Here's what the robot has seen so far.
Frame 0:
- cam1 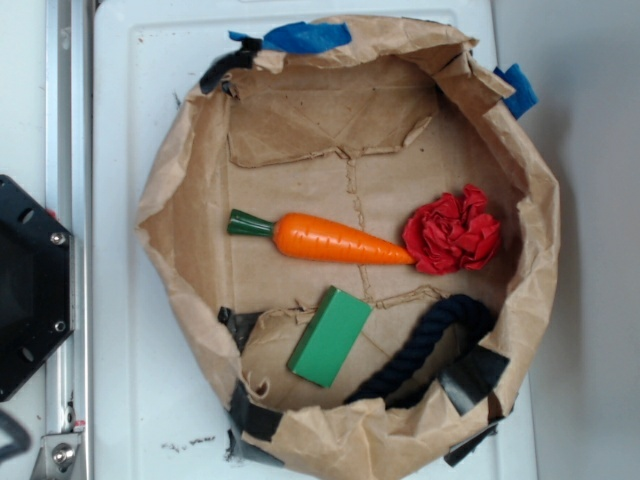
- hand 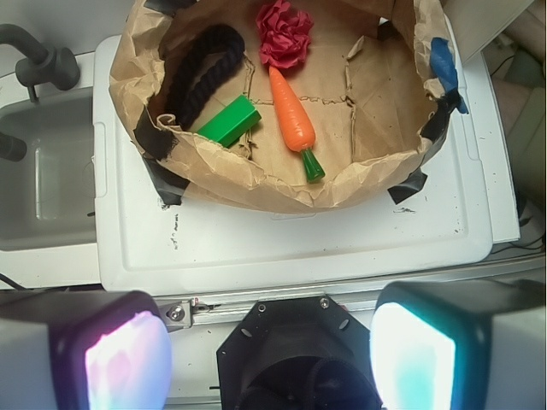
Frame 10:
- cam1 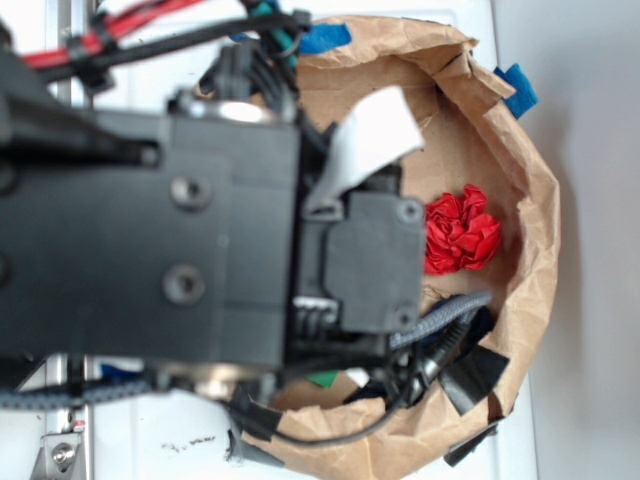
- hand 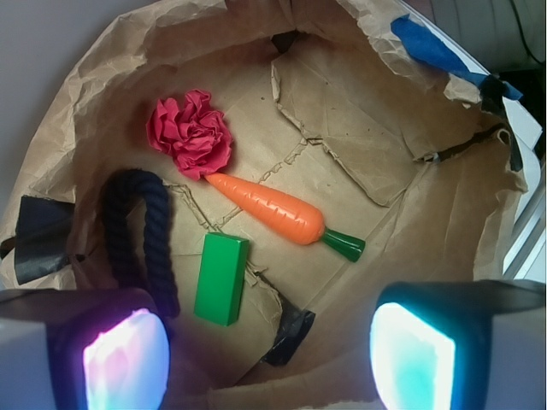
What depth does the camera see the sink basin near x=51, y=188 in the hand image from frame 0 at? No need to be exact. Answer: approximately 31 cm
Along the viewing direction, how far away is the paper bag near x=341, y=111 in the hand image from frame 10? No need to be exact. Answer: approximately 23 cm
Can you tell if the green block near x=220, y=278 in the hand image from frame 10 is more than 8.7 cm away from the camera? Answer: yes
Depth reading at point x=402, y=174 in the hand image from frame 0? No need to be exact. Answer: approximately 18 cm
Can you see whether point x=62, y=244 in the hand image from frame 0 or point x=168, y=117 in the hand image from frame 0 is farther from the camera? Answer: point x=62, y=244 in the hand image from frame 0
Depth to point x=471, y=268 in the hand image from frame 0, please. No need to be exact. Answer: approximately 27 cm
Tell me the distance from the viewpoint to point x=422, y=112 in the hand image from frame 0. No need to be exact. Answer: approximately 27 cm
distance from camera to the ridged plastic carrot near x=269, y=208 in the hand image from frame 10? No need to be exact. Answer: approximately 20 cm
